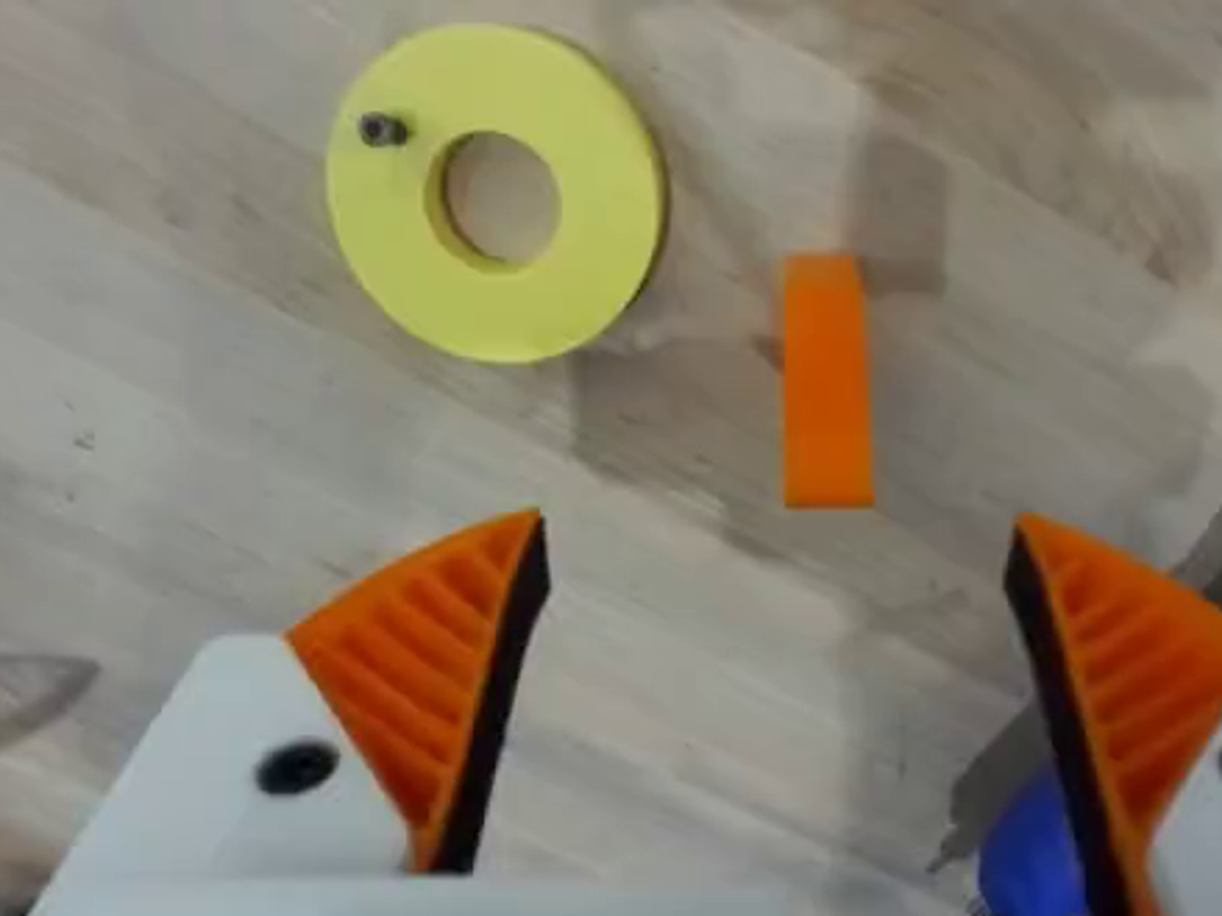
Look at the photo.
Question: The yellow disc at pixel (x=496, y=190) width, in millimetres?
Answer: Maybe 87 millimetres.

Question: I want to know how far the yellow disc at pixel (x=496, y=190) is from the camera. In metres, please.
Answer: That's 0.284 metres.

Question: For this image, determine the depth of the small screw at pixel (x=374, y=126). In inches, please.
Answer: I'd estimate 10.1 inches.

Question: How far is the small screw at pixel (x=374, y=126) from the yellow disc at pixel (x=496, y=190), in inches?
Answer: roughly 1.5 inches

